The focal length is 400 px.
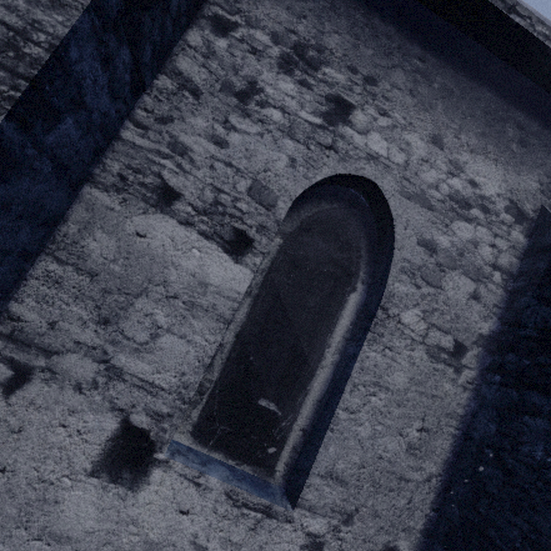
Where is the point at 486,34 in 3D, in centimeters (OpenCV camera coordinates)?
(201, -229, 353)

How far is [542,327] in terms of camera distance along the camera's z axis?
3085mm

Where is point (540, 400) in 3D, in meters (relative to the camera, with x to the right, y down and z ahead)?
(1.96, 0.92, 2.86)

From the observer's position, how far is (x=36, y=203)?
2.53 m

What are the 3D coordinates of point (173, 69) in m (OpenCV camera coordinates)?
(-0.81, -1.66, 3.18)

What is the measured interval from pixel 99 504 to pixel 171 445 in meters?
0.58

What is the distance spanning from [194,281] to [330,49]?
2.36 metres

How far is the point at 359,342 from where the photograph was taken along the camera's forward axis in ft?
11.2

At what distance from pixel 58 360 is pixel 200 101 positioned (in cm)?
220

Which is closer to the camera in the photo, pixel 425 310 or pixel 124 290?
pixel 124 290

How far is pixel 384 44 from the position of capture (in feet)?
11.6

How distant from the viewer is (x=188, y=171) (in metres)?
3.16

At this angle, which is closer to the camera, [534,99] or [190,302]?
[190,302]

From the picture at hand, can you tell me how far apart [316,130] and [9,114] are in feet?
7.28

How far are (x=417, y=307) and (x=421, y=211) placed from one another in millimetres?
863

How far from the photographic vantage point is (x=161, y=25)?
278 centimetres

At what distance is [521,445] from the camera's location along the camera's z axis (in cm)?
286

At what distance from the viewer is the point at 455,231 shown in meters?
3.54

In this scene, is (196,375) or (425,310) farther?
(425,310)

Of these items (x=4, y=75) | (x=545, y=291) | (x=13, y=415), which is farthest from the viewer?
(x=545, y=291)

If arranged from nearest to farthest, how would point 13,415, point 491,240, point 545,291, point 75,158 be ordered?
point 75,158
point 13,415
point 545,291
point 491,240

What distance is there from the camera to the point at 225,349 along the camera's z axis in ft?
11.5

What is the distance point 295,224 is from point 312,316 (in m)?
0.86
